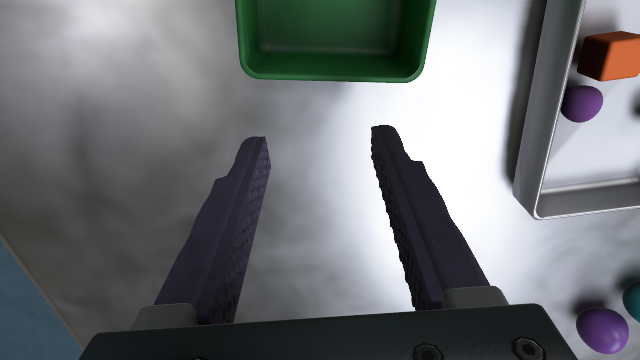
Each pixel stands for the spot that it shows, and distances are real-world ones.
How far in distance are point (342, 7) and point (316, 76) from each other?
49 millimetres

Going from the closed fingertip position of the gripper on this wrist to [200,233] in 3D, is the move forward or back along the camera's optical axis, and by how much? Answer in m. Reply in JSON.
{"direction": "back", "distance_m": 0.064}

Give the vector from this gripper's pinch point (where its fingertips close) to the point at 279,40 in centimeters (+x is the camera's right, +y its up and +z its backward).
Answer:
(-2.1, 5.7, -1.6)

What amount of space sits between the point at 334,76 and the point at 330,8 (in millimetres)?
47

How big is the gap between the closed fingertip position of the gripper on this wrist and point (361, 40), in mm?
64

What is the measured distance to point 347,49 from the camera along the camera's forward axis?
0.611 ft

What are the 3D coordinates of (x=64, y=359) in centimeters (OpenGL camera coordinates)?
(-131.2, -92.1, -179.7)

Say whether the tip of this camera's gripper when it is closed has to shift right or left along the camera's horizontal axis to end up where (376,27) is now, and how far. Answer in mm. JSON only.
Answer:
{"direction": "right", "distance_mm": 29}

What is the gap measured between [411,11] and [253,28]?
75 millimetres

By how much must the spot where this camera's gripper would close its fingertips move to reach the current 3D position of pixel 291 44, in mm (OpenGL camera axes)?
(-15, 56, -17)

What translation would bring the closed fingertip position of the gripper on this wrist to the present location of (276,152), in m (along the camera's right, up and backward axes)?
(-0.027, 0.002, -0.053)

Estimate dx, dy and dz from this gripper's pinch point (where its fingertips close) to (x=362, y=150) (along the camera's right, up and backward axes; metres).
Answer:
(0.027, 0.003, -0.054)

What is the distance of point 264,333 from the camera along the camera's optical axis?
0.199ft

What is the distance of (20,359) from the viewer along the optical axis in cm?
178.5

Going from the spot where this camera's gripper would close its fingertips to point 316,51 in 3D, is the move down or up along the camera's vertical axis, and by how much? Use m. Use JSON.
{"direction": "up", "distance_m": 0.052}

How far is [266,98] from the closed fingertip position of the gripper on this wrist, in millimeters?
56

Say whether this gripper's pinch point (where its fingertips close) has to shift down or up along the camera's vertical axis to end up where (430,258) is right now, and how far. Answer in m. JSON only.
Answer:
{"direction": "down", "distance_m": 0.035}

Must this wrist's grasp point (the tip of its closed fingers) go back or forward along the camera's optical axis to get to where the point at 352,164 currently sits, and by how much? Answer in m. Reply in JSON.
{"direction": "forward", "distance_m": 0.059}

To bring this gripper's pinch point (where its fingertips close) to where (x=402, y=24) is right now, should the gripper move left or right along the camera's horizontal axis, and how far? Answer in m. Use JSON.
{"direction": "right", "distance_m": 0.042}

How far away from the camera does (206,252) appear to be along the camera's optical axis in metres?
0.10
